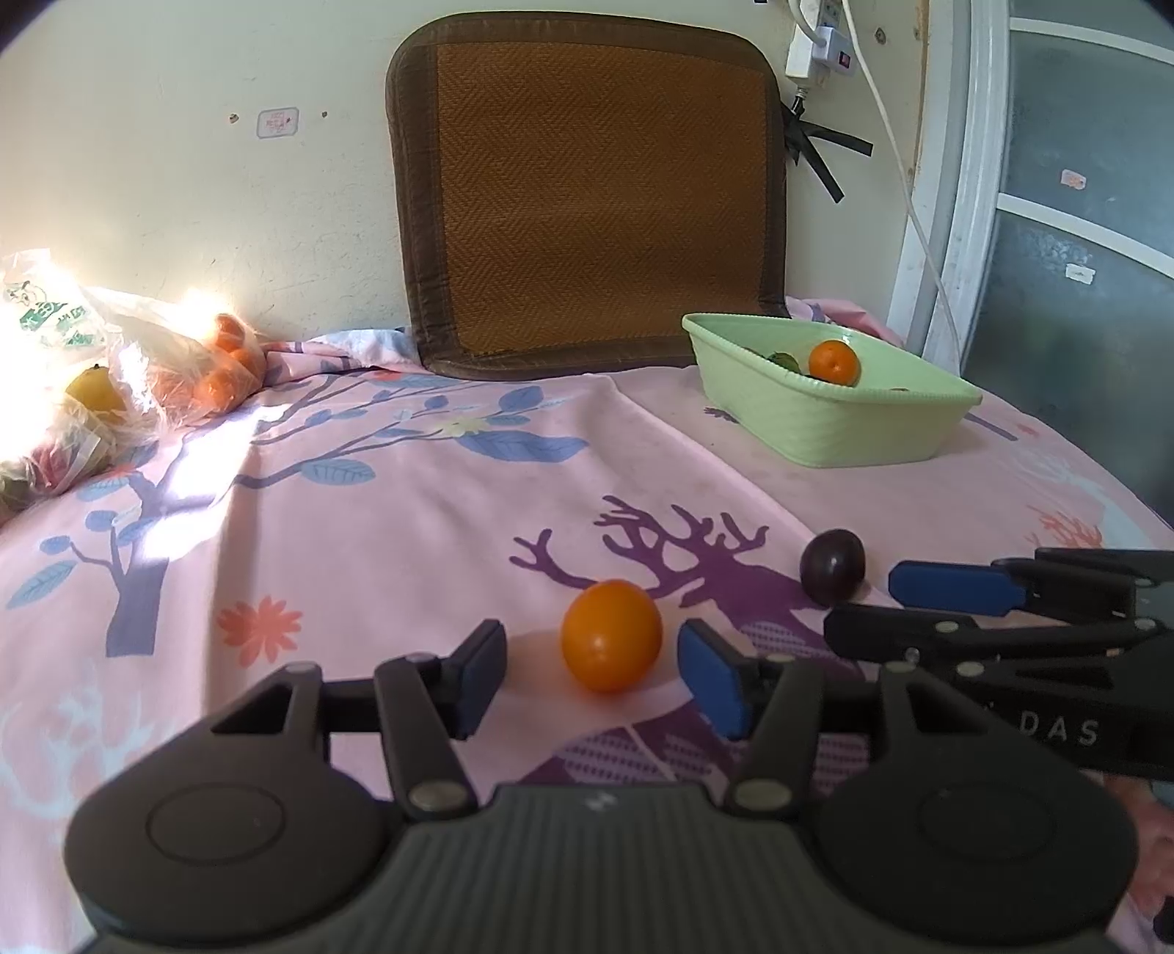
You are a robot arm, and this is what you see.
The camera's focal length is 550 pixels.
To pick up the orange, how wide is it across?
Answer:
1.1 inches.
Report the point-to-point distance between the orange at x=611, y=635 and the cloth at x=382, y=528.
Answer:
4.6 inches.
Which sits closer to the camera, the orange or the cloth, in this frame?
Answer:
The orange.
